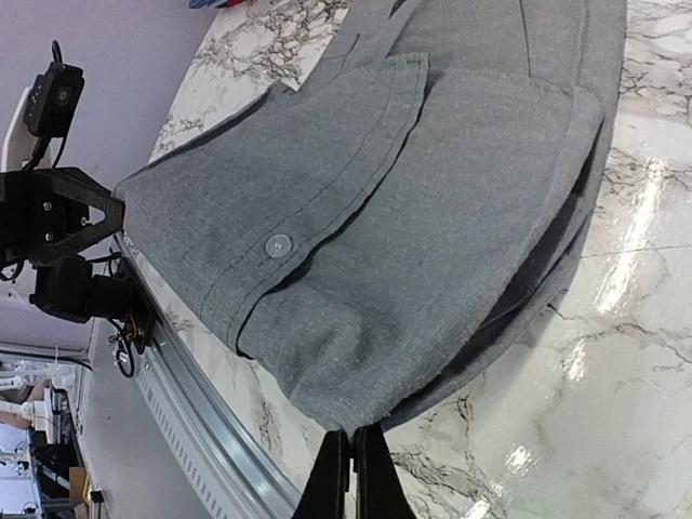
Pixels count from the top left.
Q1. For pixel 469,469 and pixel 613,430, how much farther from the camera is the first? Report lengths in centimetres.
A1. 4.1 cm

Q2. How far is pixel 555,416 from me, looking through this camera? Report lengths in centimetres.
A2. 14.5 cm

Q3. Tell me whether pixel 397,204 is closer to the camera than pixel 330,114.
A3. yes

Q4. Guess how far pixel 360,258 is from the lens. Report lengths in centimetres.
A4. 19.4 cm

Q5. I want to know how far pixel 627,145 is from the camera. Report lengths in centimetres.
A5. 14.2 cm

Q6. dist pixel 360,258 to pixel 330,114? Report lengths in centimetres.
A6. 12.2 cm

